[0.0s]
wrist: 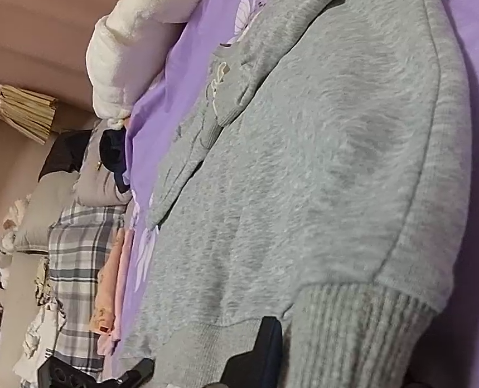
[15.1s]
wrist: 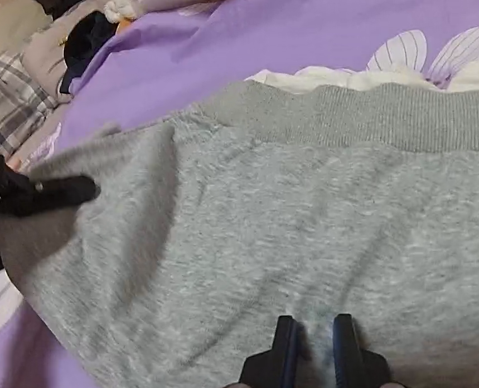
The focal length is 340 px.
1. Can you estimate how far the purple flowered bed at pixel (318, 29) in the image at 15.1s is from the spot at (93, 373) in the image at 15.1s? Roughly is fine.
roughly 361 mm
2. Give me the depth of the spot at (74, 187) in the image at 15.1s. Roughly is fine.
It's 199 mm away.
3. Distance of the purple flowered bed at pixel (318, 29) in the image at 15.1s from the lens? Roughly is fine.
It's roughly 335 mm from the lens.
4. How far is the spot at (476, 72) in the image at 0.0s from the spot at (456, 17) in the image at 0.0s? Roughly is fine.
Close to 34 mm.
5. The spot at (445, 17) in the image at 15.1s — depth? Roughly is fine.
Estimated at 254 mm.
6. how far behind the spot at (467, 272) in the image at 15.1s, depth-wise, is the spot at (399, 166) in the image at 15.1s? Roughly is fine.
Depth difference is 46 mm.
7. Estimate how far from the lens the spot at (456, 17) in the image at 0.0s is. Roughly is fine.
About 102 mm.
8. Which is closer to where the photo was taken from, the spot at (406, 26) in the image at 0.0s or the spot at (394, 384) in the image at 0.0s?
The spot at (394, 384) in the image at 0.0s is closer to the camera.
